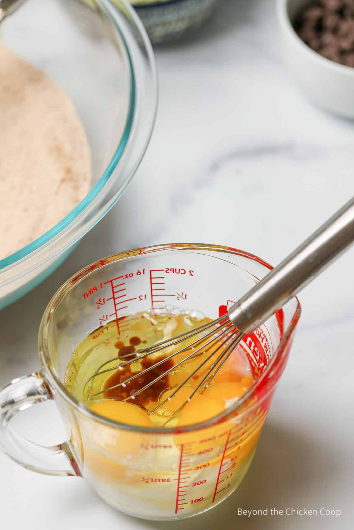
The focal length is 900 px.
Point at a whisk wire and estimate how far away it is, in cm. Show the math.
Pixel: (160, 363)
Edge pixels: (88, 398), (229, 331)
Span in the image = sqrt((229 - 88)^2 + (398 - 331)^2) = 156 px
Real span ≈ 7.5 cm
Distance = focal length * real span / span in the image = 900 * 7.5 / 156 = 43.3 cm
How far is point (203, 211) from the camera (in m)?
0.592
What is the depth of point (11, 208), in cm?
54.7
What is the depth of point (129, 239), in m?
0.577
